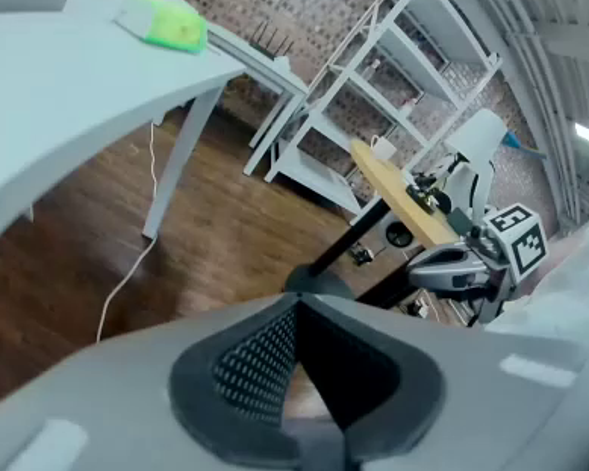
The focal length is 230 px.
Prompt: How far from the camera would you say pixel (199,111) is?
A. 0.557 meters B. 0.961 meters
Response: A

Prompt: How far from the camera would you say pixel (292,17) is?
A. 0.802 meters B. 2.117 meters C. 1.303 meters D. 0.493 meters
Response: C

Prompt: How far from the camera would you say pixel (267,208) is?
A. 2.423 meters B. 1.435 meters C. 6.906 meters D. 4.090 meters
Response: B

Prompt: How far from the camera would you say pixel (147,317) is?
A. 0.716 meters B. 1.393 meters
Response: A

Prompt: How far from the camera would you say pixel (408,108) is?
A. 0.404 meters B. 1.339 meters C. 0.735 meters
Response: B

